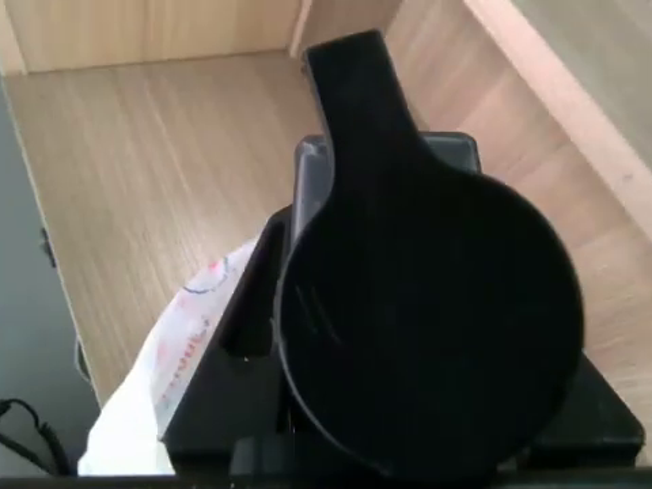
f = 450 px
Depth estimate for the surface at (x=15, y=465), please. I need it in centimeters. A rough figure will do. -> That's 73 cm.
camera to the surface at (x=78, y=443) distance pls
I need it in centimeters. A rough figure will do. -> That's 87 cm.
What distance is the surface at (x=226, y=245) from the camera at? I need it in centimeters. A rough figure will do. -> Maybe 43 cm.
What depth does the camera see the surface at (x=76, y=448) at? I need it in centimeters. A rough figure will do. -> 87 cm.
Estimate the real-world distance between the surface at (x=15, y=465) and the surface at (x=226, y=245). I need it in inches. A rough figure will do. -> Somewhere around 25 in.
